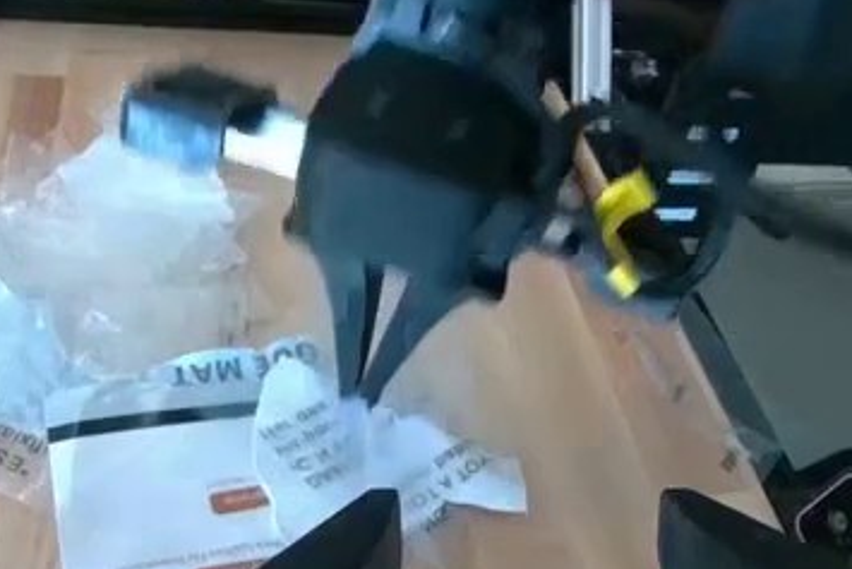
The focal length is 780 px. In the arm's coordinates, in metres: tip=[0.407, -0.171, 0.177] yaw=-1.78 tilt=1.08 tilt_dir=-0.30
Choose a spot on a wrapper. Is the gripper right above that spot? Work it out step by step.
Wrapper: pixel (334, 435)
Going straight down, the gripper lands: below the image
Error right in the image ≈ -0.032 m
Error up in the image ≈ 0.142 m
Image right, in the arm's axes = (cos(yaw), sin(yaw)) = (cos(-1.78), sin(-1.78)) = (-0.208, -0.978)
Image up, in the arm's axes = (-sin(yaw), cos(yaw)) = (0.978, -0.208)
Move = error right × image right + error up × image up = -0.032 × (-0.208, -0.978) + 0.142 × (0.978, -0.208) = (0.146, 0.002) m
Goal = tip + move = (0.407, -0.171) + (0.146, 0.002) = (0.553, -0.169) m
Distance to move = √(0.146² + 0.002²) = 0.146 m
Lined up (within 0.02 m)? 0.146 ≥ 0.02, so no
